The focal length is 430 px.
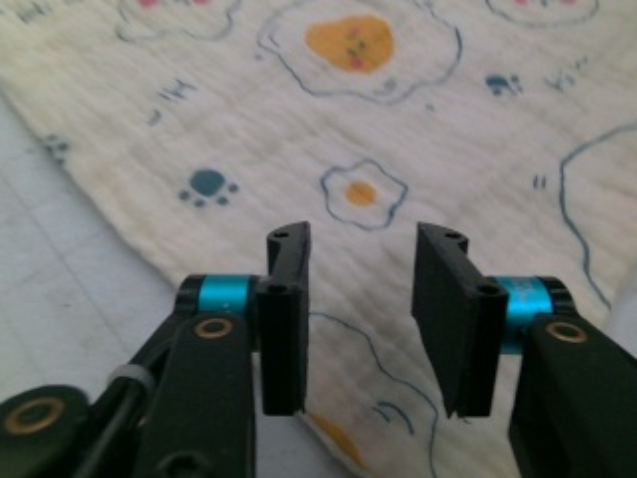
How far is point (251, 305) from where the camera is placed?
7.9cm

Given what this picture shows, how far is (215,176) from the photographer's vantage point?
0.148 meters

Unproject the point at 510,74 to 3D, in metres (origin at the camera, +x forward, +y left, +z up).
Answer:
(0.178, -0.080, 0.068)

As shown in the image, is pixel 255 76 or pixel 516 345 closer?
pixel 516 345

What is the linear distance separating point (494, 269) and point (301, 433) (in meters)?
0.074

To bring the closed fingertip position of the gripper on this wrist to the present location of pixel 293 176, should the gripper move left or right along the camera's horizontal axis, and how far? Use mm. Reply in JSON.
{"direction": "left", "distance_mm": 19}

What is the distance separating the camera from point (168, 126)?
0.522 feet

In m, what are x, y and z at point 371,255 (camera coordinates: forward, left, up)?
(0.134, -0.016, -0.005)

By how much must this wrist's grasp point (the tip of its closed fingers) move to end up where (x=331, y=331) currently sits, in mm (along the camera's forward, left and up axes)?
(8, 7, -19)

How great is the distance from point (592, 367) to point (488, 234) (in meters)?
0.082

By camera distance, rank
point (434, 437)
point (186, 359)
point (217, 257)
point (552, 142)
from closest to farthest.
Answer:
point (186, 359) < point (434, 437) < point (217, 257) < point (552, 142)

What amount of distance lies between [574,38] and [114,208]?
204mm

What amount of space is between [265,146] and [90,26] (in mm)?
106

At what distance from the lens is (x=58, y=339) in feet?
0.389

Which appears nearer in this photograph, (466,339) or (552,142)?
(466,339)

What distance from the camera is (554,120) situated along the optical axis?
6.49 inches

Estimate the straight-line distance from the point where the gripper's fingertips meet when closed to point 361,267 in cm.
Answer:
1.8

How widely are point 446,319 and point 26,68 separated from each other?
0.622 feet

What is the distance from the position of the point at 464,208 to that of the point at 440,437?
0.236 ft

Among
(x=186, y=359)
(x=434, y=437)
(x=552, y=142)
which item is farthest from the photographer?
(x=552, y=142)

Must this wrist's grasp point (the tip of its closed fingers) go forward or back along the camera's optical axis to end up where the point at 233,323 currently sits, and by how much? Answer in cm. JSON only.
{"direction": "back", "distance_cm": 4.3}

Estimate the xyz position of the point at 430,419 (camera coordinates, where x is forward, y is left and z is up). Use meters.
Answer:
(0.110, -0.029, -0.046)

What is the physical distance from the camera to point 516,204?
0.475 feet

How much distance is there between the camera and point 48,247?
0.436 feet

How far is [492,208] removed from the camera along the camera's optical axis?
0.144 meters

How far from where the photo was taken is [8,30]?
186mm

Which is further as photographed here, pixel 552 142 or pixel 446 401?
pixel 552 142
